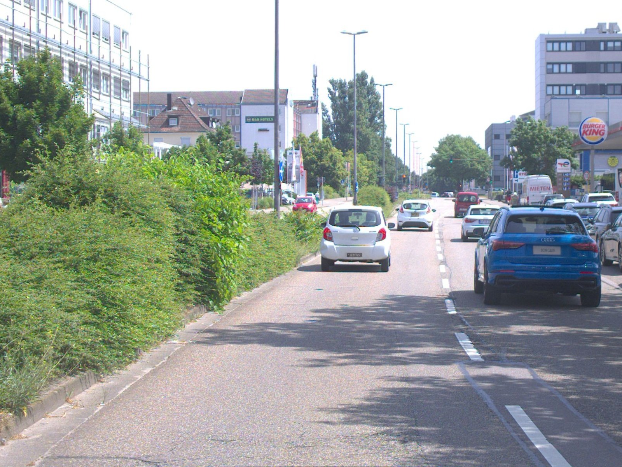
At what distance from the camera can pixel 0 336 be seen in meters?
9.63

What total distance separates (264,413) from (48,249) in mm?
2652

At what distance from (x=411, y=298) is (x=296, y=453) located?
48.2ft

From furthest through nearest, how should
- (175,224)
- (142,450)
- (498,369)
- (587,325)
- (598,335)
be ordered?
(587,325)
(598,335)
(175,224)
(498,369)
(142,450)

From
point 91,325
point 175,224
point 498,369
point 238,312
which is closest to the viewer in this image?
point 91,325

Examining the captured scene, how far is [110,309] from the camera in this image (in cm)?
1158

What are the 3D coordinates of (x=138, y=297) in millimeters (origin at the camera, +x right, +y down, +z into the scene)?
(-1558, 572, 12096)

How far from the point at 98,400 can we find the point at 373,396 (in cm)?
231

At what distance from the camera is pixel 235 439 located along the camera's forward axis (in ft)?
29.6

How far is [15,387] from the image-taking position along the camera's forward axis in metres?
9.28

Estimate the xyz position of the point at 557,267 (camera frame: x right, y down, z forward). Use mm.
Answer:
(3697, 513, 19959)

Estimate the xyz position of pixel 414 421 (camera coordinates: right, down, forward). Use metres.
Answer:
(0.76, 1.38, 9.80)

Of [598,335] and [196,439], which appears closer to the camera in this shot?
[196,439]

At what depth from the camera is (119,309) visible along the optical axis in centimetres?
1188

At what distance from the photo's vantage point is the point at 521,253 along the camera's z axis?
2013 centimetres

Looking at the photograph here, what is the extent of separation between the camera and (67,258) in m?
11.8

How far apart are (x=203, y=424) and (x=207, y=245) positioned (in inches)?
353

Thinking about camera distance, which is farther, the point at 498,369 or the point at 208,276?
the point at 208,276

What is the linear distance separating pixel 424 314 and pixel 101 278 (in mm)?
8779

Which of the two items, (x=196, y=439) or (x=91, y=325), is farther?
(x=91, y=325)

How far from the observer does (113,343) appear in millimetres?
11492

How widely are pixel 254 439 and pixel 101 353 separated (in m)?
2.78

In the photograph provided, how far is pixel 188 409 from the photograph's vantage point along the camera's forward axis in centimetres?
1041
